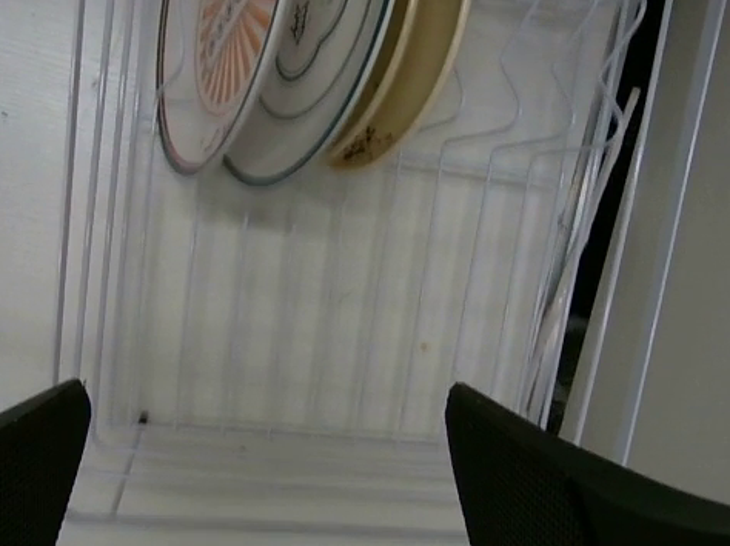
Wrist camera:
1. Which side of the image would the dish rack located at 270,342 move toward on its way to the tan plate located at 421,77, the left or the right?
Right
2. Taking the tan plate located at 421,77 as the reference, is the dish rack located at 270,342 closer or farther from the camera's point of view?
Farther
3. quick one: in the image, would the tan plate located at 421,77 go down or up to get to the dish rack located at 270,342?
Down
